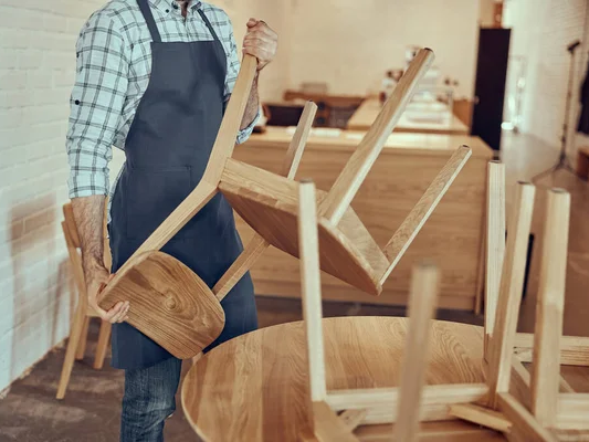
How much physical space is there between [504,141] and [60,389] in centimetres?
1148

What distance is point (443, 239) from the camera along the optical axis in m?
4.26

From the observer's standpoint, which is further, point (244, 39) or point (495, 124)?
point (495, 124)

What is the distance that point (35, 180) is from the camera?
3.13 metres

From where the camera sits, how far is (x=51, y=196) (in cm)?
328

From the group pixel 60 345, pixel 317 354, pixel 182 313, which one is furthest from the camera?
pixel 60 345

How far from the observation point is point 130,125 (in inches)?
68.6

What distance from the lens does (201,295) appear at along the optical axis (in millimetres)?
1458

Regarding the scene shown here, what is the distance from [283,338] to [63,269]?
7.17ft

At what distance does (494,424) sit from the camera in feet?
3.70

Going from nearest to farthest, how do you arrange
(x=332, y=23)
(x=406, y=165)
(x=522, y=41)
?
(x=406, y=165), (x=332, y=23), (x=522, y=41)

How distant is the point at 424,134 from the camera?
17.4 feet

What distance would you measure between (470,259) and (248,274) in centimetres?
263

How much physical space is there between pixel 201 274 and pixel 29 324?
1.72 m

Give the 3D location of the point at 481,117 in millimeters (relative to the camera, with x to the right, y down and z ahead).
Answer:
(2269, -1256, 9266)

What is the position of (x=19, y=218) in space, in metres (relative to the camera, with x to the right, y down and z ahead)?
(-1.10, -0.01, 3.02)

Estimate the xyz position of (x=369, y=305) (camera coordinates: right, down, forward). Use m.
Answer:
(0.44, 0.49, 4.42)

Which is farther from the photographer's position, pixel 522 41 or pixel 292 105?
pixel 522 41

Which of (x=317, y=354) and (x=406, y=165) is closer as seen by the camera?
(x=317, y=354)

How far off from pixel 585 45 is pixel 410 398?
438 inches

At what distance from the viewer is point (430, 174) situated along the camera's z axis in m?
4.20

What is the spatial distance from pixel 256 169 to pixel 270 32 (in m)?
0.47

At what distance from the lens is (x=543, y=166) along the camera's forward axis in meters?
10.1
